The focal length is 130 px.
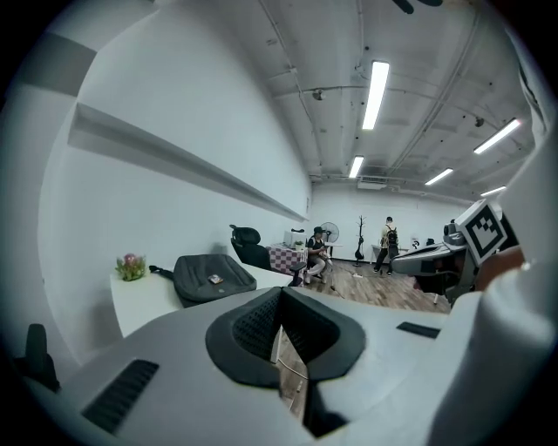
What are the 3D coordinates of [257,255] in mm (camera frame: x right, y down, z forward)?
(-176, 266, 1031)

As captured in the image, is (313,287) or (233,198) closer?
(233,198)

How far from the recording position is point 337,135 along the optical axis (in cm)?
259.8

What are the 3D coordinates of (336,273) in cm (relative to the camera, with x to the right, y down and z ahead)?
(144.1, 131.2, 308.4)

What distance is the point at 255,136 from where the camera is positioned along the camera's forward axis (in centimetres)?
133.3

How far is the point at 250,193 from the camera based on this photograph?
5.416 feet

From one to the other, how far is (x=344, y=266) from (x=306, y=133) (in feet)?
12.593

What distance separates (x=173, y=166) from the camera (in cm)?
72.3

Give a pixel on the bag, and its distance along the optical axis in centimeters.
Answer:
(213,275), 54.6 centimeters

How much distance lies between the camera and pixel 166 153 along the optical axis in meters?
0.657

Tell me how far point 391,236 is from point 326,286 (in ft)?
7.394

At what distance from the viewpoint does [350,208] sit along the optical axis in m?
4.572

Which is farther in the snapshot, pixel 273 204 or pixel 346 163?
pixel 346 163

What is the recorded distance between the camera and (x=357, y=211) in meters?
4.465

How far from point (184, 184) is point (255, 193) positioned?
3.255 feet

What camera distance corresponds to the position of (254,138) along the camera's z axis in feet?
4.358

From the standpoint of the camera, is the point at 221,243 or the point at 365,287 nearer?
the point at 221,243

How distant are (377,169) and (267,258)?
485.8cm
